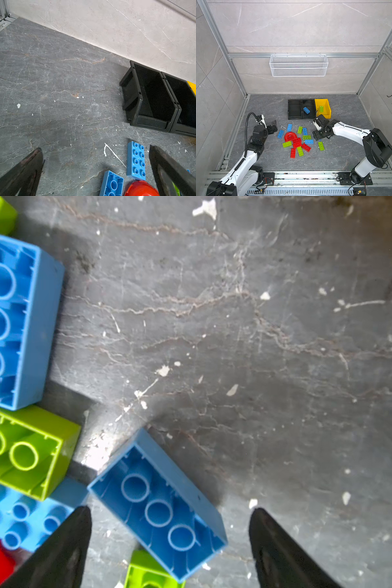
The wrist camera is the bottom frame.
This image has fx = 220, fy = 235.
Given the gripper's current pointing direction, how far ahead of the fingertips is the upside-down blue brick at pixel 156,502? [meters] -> 0.012 meters
